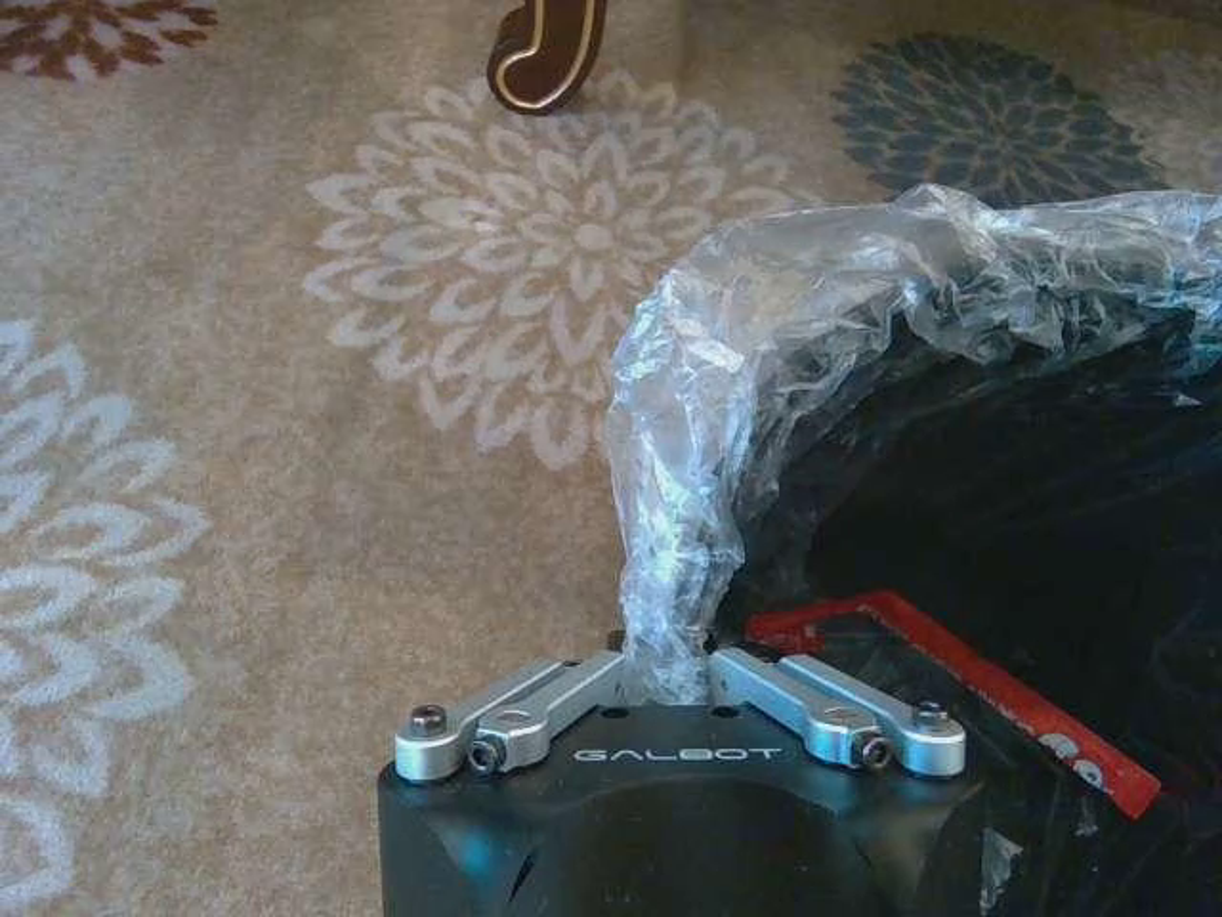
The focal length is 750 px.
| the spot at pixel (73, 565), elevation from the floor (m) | 0.000 |
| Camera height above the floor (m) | 0.470 |
